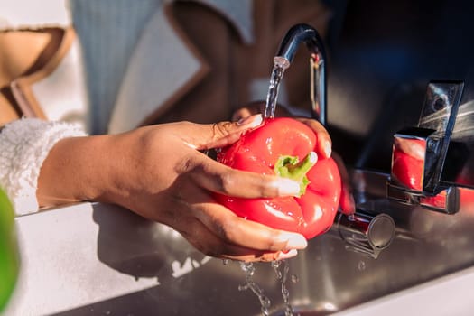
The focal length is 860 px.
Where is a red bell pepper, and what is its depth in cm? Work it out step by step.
Position in the image: (288, 162)
Opposite edges: (249, 131), (328, 228)
Size in the image = sqrt((328 - 249)^2 + (228 - 131)^2) = 125 px
Physical size ≈ 8.3 cm
Depth = focal length * physical size / size in the image = 860 * 8.3 / 125 = 57.1 cm
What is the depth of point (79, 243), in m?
0.630
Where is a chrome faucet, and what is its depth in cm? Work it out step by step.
Position in the image: (361, 221)
Opposite edges: (292, 26), (374, 257)
Size in the image = sqrt((374 - 292)^2 + (257 - 26)^2) = 245 px
Physical size ≈ 17.8 cm
Depth = focal length * physical size / size in the image = 860 * 17.8 / 245 = 62.5 cm
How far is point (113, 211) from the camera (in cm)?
63.7
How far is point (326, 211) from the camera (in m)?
0.578
